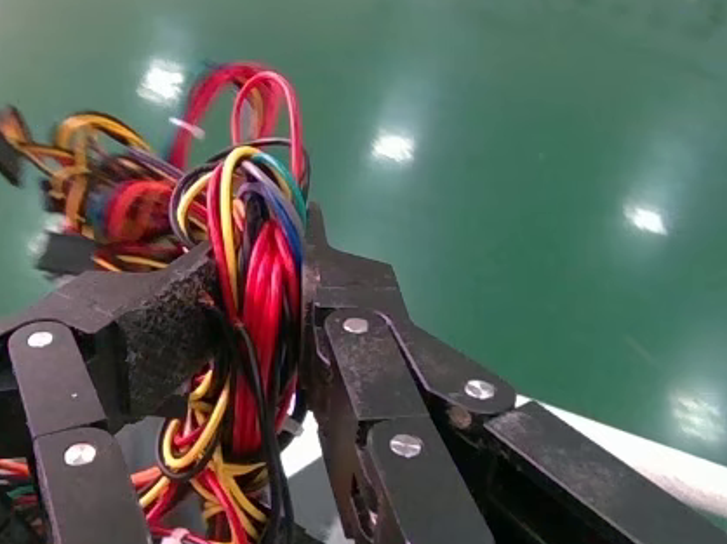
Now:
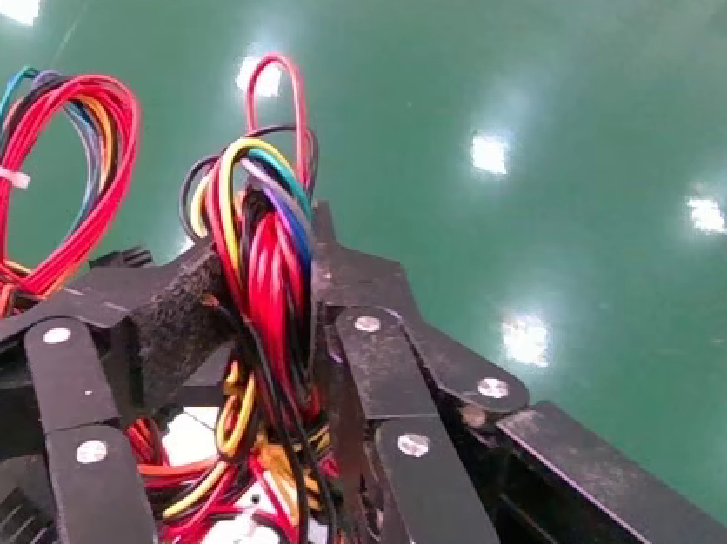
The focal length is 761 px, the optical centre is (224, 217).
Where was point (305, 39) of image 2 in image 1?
[440, 103]
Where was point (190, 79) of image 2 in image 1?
[323, 136]
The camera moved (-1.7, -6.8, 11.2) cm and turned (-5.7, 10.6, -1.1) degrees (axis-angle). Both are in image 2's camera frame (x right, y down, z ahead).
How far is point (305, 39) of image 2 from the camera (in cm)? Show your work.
Match in image 1: (440, 103)
Lens distortion: small
Without the rotation = (440, 103) rotated by (5.7, -10.6, 1.1) degrees = (299, 32)
Parallax in y = 32 − 39 = -7 px, too small to triangulate
Estimated depth ≈ 206.6 cm
